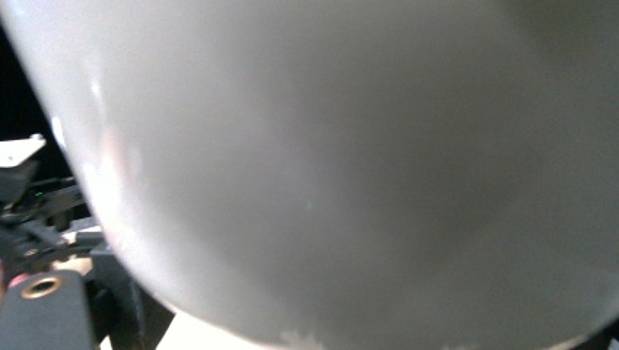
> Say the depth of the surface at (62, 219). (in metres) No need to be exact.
Roughly 0.32 m from the viewpoint.
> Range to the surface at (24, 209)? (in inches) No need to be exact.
Approximately 12 in.
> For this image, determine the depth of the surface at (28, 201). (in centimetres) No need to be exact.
Roughly 30 cm from the viewpoint.
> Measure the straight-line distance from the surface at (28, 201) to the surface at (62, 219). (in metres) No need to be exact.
I'd say 0.03 m.
